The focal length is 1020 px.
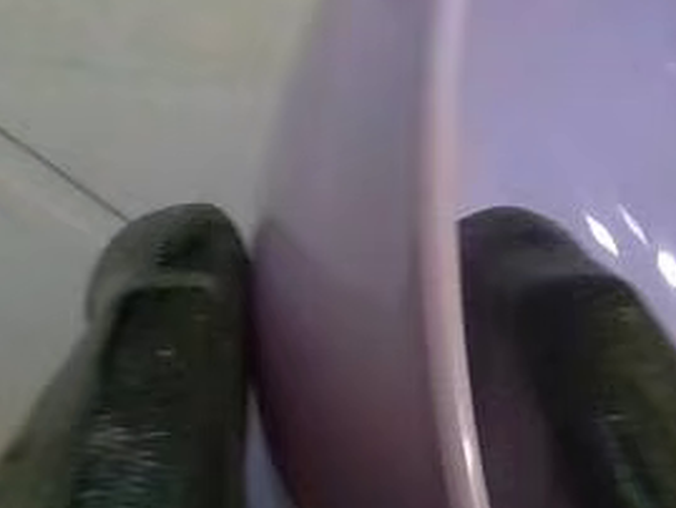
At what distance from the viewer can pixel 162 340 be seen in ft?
0.234

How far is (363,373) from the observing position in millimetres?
74

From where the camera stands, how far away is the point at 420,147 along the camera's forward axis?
72mm

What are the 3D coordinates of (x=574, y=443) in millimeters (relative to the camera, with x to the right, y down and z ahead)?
(15, 12, 67)

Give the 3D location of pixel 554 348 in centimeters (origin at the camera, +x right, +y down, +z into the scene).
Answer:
(1.5, 0.6, 7.1)

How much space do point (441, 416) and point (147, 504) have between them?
0.021m

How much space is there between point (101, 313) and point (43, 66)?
0.059 meters

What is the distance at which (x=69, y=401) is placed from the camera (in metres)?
0.068

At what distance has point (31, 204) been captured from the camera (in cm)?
11.5

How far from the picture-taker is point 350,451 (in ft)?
0.246

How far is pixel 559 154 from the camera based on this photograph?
0.492 feet

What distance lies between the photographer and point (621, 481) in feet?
0.209

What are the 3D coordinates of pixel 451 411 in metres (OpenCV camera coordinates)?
(0.008, 0.011, 0.070)

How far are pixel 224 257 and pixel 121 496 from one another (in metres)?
0.028

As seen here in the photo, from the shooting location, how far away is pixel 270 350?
0.087m
